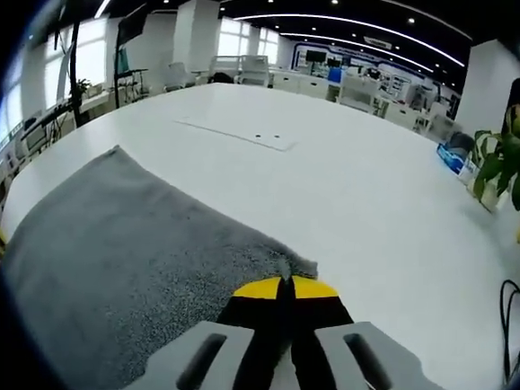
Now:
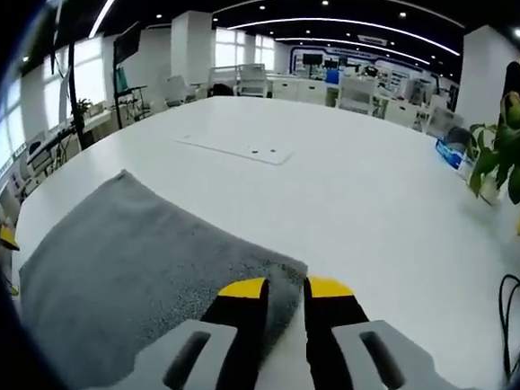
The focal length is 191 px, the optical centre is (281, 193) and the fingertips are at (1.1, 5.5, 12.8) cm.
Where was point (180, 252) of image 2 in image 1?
[174, 236]
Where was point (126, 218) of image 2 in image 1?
[115, 197]
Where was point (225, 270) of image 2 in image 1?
[228, 263]
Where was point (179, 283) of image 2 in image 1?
[168, 274]
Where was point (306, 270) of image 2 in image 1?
[315, 267]
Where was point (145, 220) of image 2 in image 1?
[137, 199]
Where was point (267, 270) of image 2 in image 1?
[274, 263]
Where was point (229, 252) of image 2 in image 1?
[230, 241]
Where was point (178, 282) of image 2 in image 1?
[167, 273]
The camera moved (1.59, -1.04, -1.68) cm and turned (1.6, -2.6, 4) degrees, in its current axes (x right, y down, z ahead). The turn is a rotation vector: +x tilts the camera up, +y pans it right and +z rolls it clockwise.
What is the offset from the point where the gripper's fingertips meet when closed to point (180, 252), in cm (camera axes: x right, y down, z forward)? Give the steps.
Same point in image 1: (174, 236)
Lens distortion: too large to triangulate
Depth by eye ≈ 16.3 cm
Right of the camera ≈ -10.0 cm
Down from the camera ≈ 5.8 cm
From the fingertips = (right, down, depth) - fingertips = (-10.0, 5.8, 16.3) - (1.1, 5.5, 12.8) = (-11.1, 0.3, 3.5) cm
Between the fingers? no
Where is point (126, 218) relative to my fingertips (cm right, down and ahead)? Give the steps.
Same point in image 1: (115, 197)
Lens distortion: too large to triangulate
Depth by eye ≈ 18.8 cm
Right of the camera ≈ -20.4 cm
Down from the camera ≈ 3.4 cm
From the fingertips = (right, down, depth) - fingertips = (-20.4, 3.4, 18.8) - (1.1, 5.5, 12.8) = (-21.5, -2.1, 6.0) cm
Between the fingers? no
